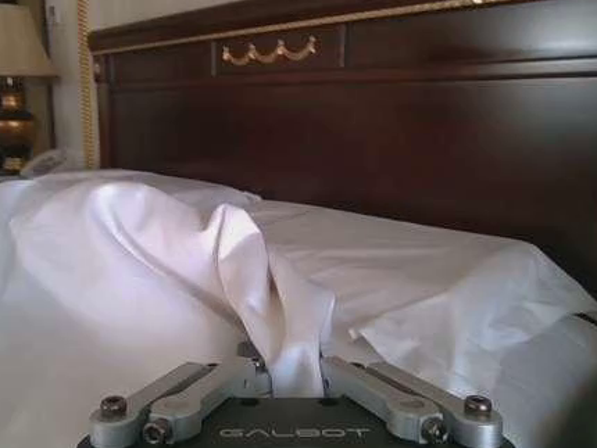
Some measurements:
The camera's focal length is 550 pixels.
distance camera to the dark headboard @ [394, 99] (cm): 122
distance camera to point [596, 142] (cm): 97
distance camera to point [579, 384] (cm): 75
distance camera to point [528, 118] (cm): 104
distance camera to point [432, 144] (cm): 118
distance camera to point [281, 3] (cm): 136
